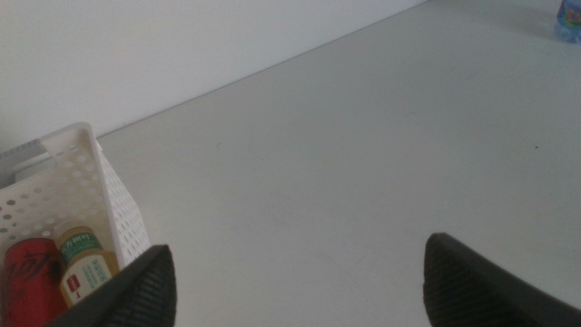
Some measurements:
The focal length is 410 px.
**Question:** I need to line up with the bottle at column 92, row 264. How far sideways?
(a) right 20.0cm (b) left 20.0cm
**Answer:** b

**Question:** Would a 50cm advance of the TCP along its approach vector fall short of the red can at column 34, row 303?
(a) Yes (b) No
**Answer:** b

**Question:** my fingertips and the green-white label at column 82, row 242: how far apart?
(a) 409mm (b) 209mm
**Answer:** a

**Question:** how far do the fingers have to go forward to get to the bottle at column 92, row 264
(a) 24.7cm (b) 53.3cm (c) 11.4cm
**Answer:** a

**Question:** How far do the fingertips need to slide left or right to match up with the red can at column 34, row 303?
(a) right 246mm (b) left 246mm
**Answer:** b

